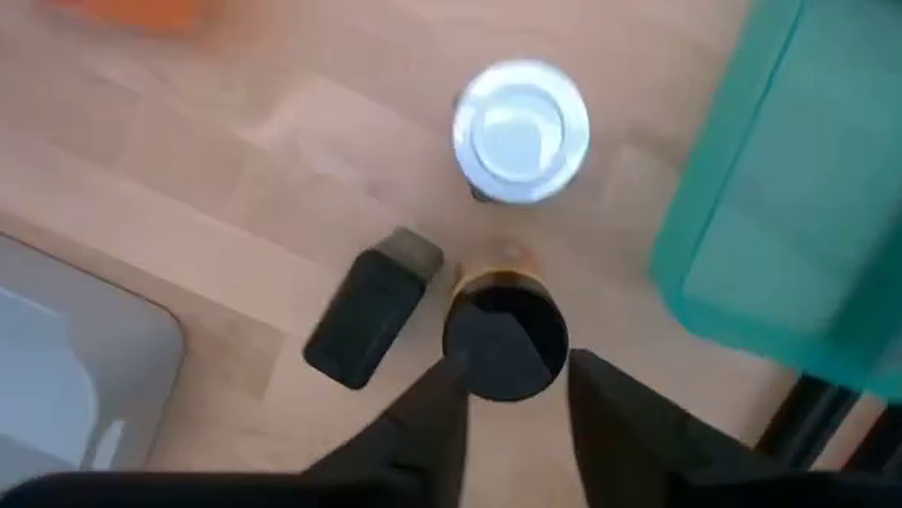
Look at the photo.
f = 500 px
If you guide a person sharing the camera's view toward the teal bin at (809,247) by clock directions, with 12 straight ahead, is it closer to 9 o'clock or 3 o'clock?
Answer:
3 o'clock
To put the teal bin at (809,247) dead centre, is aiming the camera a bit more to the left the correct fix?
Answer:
No
